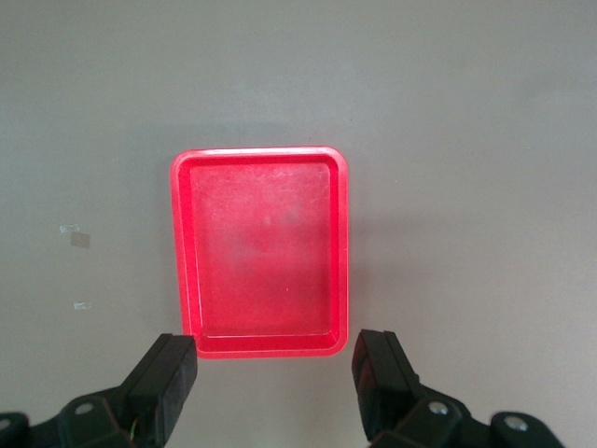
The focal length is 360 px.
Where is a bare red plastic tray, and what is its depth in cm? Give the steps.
Pixel: (259, 214)
Endpoints: (258, 149), (263, 357)
Apparent size = sqrt((263 - 258)^2 + (357 - 149)^2) = 208 px
Actual size: about 33.0 cm
Distance = focal length * actual size / apparent size = 360 * 33.0 / 208 = 57.1 cm
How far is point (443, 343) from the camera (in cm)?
61.3
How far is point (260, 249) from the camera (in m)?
0.58
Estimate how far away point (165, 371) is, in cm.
17.4
